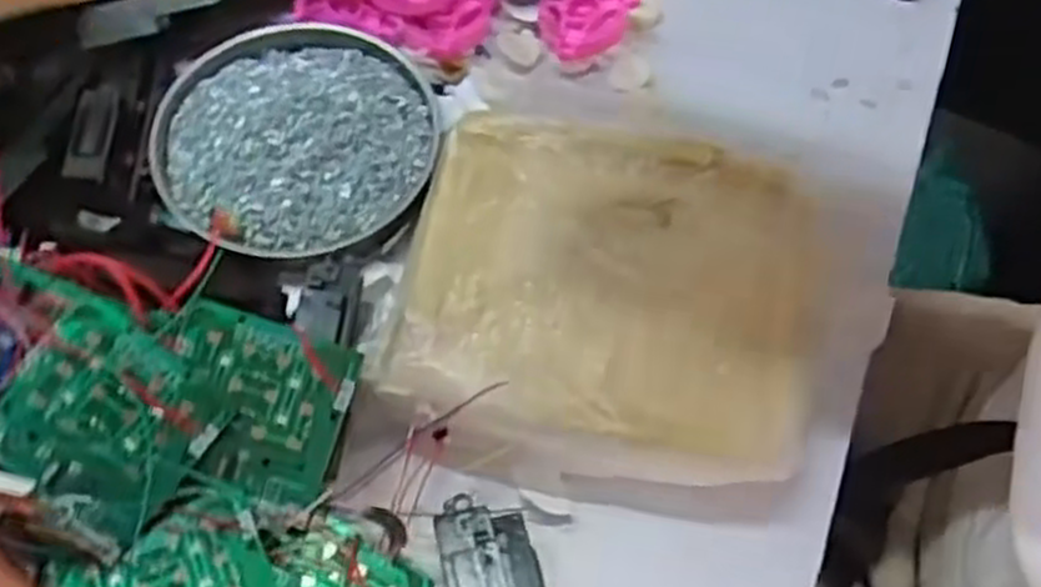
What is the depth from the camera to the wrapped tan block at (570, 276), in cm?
44.0
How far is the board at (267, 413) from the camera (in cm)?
39.5
